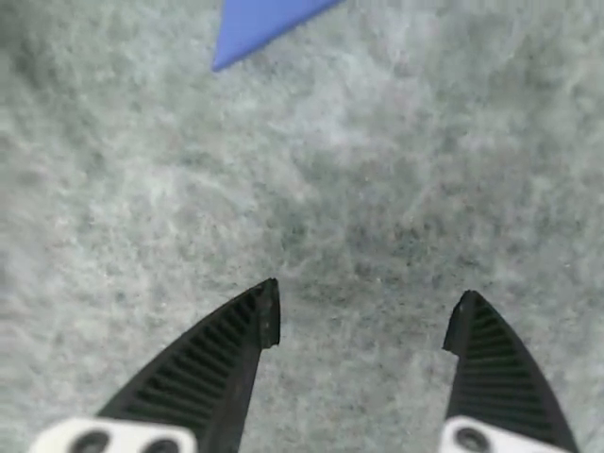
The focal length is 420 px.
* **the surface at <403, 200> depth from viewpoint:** 125 mm
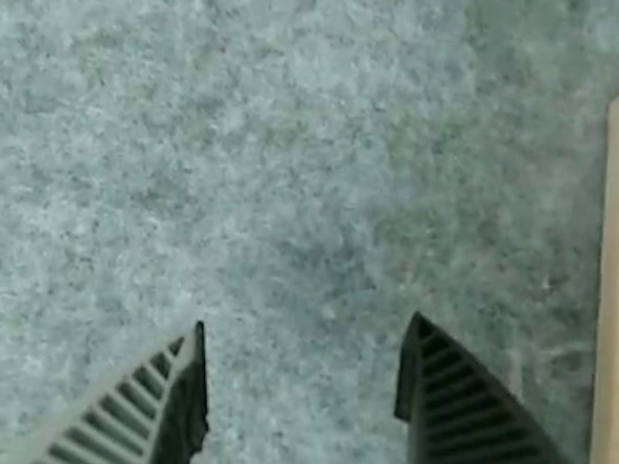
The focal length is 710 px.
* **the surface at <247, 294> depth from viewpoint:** 179 mm
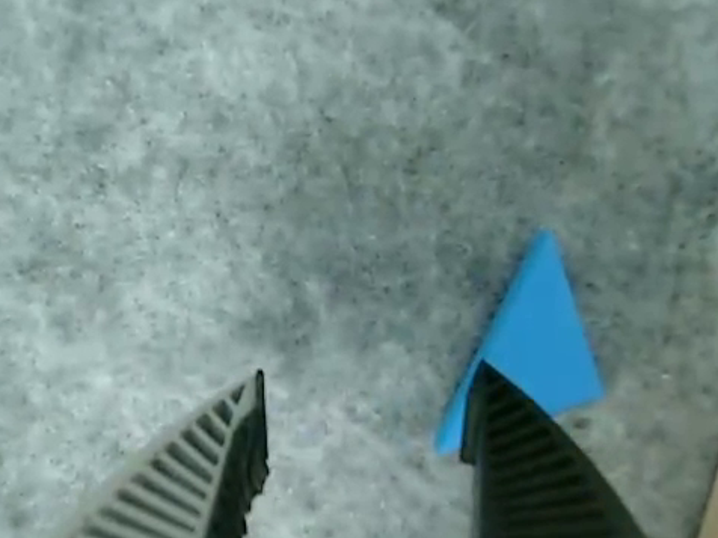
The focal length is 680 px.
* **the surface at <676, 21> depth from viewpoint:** 132 mm
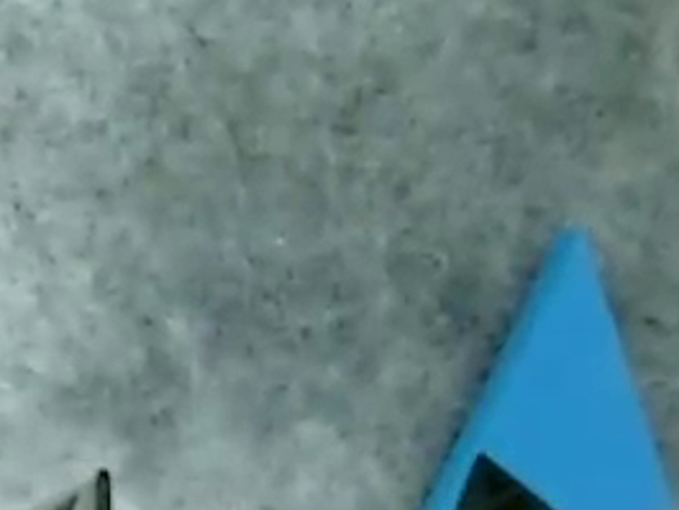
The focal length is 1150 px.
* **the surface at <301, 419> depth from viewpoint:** 138 mm
